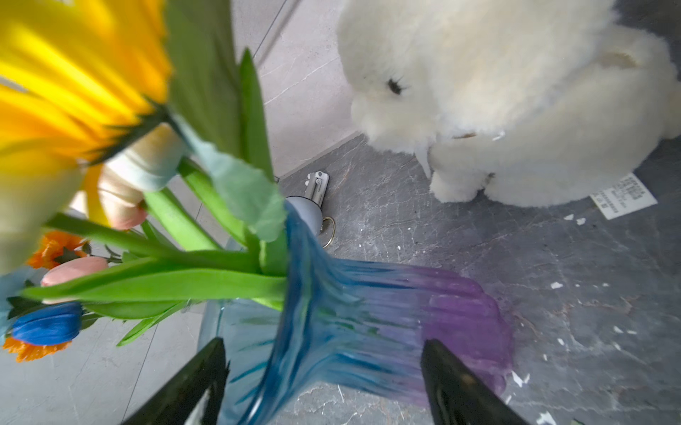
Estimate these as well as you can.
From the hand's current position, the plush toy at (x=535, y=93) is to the right.
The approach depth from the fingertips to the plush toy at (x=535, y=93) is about 45 millimeters.
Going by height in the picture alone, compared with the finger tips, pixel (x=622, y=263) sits higher.
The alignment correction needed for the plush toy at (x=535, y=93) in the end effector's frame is 84 millimeters right and 85 millimeters up.
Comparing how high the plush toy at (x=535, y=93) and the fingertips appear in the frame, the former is higher.
